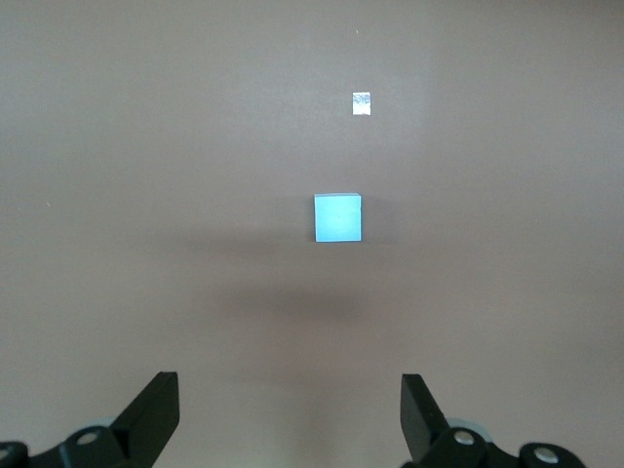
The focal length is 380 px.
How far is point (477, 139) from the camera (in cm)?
53.6
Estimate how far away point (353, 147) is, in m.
0.54
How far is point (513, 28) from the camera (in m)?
0.51
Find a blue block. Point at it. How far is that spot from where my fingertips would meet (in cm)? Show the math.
Where the fingertips would meet: at (291, 381), depth ≈ 16.4 cm
Blue block: at (338, 217), depth ≈ 50.2 cm
Forward = object depth - fingertip depth = 50.2 - 16.4 = 33.8 cm
Right of the fingertips ≈ 4.2 cm
Down from the fingertips ≈ -8.9 cm
Distance = √(forward² + right² + down²) = √(33.8² + 4.2² + (-8.9)²) = 35.2 cm
